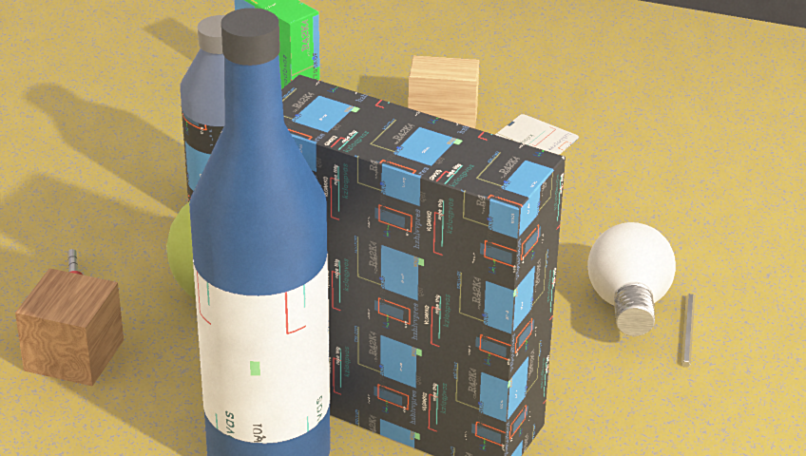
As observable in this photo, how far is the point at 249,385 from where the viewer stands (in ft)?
3.365

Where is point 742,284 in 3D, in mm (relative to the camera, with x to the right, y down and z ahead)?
(236, 39, 1244)

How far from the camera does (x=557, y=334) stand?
1197 mm

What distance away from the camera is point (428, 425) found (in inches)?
42.87

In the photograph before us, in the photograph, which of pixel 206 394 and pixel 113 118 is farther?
pixel 113 118

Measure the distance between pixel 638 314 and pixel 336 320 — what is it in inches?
8.17

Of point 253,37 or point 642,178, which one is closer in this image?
point 253,37

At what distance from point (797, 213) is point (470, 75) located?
10.48 inches

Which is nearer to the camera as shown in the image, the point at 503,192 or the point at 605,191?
the point at 503,192

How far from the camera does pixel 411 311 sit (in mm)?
1044

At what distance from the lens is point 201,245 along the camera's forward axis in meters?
0.985

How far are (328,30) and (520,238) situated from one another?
58.1cm

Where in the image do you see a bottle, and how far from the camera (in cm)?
[260, 265], 97.4 cm

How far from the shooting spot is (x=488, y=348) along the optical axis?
1029mm

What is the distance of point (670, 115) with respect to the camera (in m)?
1.418

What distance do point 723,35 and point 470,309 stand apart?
23.25 inches

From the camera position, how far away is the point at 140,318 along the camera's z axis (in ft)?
3.956

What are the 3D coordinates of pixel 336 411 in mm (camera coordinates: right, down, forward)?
(-41, 115, 1125)

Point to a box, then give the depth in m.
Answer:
(432, 271), 1.019 m
